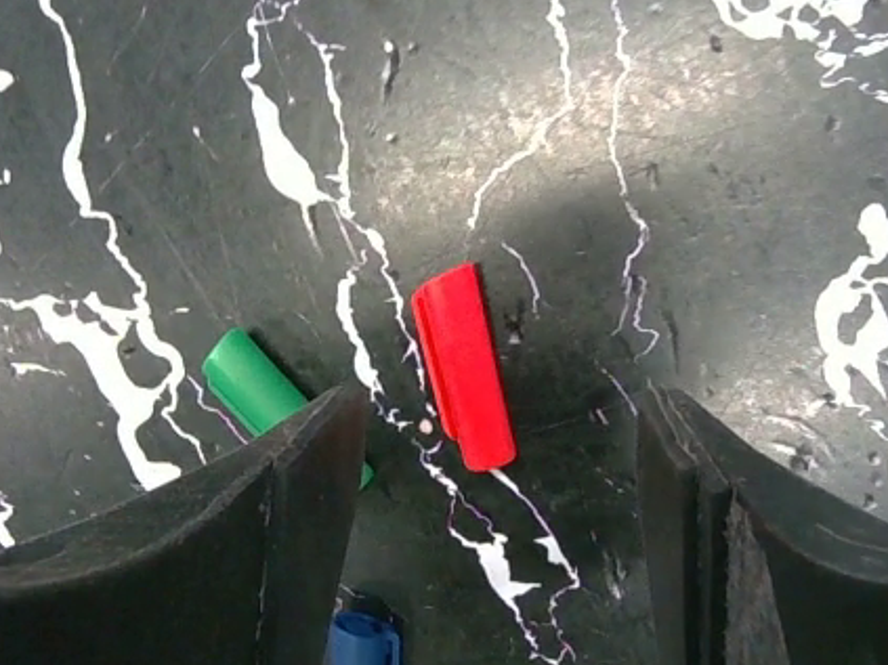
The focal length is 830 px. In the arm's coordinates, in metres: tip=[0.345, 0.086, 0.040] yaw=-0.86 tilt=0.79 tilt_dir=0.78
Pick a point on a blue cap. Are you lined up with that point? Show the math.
Blue cap: at (362, 642)
Spot straight below the gripper: (507, 382)
Offset right in the picture ≈ -0.030 m
Offset up in the picture ≈ -0.055 m
Picture right, in the arm's axes = (cos(yaw), sin(yaw)) = (cos(-0.86), sin(-0.86)) = (0.652, -0.758)
Picture up, in the arm's axes = (-sin(yaw), cos(yaw)) = (0.758, 0.652)
Move = offset right * picture right + offset up * picture up = -0.030 * (0.652, -0.758) + (-0.055) * (0.758, 0.652) = (-0.061, -0.013) m
Goal = tip + move = (0.345, 0.086) + (-0.061, -0.013) = (0.284, 0.073) m
Length of the move = sqrt((-0.061)^2 + (-0.013)^2) = 0.062 m
Lined up (within 0.02 m)? 0.062 >= 0.02, so no
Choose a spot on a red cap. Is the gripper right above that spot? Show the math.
Red cap: at (446, 303)
Spot straight below the gripper: (507, 382)
Offset right in the picture ≈ -0.012 m
Offset up in the picture ≈ 0.017 m
Picture right, in the arm's axes = (cos(yaw), sin(yaw)) = (cos(-0.86), sin(-0.86)) = (0.652, -0.758)
Picture up, in the arm's axes = (-sin(yaw), cos(yaw)) = (0.758, 0.652)
Move = offset right * picture right + offset up * picture up = -0.012 * (0.652, -0.758) + 0.017 * (0.758, 0.652) = (0.005, 0.020) m
Goal = tip + move = (0.345, 0.086) + (0.005, 0.020) = (0.350, 0.106) m
Length of the move = sqrt(0.005^2 + 0.020^2) = 0.021 m
Lined up (within 0.02 m)? 0.021 >= 0.02, so no
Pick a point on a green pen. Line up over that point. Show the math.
Green pen: at (244, 380)
Spot straight below the gripper: (507, 382)
Offset right in the picture ≈ -0.052 m
Offset up in the picture ≈ 0.000 m
Picture right, in the arm's axes = (cos(yaw), sin(yaw)) = (cos(-0.86), sin(-0.86)) = (0.652, -0.758)
Picture up, in the arm's axes = (-sin(yaw), cos(yaw)) = (0.758, 0.652)
Move = offset right * picture right + offset up * picture up = -0.052 * (0.652, -0.758) + 0.000 * (0.758, 0.652) = (-0.034, 0.039) m
Goal = tip + move = (0.345, 0.086) + (-0.034, 0.039) = (0.311, 0.125) m
Length of the move = sqrt((-0.034)^2 + 0.039^2) = 0.052 m
Lined up already (within 0.02 m)? 0.052 >= 0.02, so no
